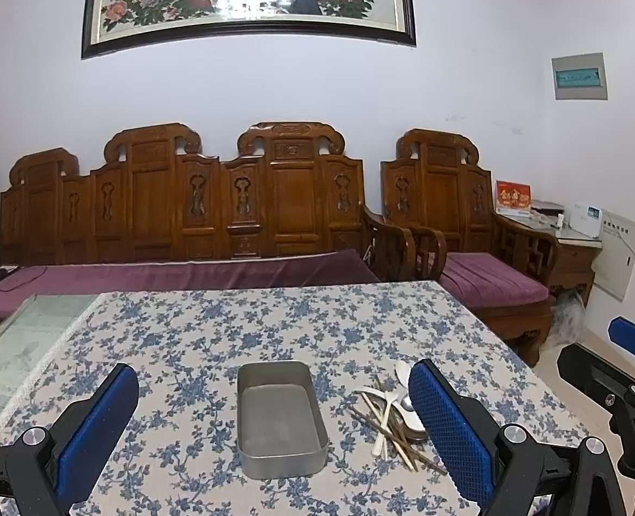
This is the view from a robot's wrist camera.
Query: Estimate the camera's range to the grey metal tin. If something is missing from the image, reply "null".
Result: 492 mm.
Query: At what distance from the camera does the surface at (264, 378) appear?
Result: 564 mm.
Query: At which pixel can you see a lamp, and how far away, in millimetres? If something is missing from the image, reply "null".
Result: null
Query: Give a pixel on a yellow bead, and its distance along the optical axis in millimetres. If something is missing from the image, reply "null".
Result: null
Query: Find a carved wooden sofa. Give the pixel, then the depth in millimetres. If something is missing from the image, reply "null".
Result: (186, 227), 1523 mm
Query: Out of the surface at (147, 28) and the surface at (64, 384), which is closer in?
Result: The surface at (64, 384).
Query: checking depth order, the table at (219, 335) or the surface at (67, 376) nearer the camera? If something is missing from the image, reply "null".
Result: The surface at (67, 376).
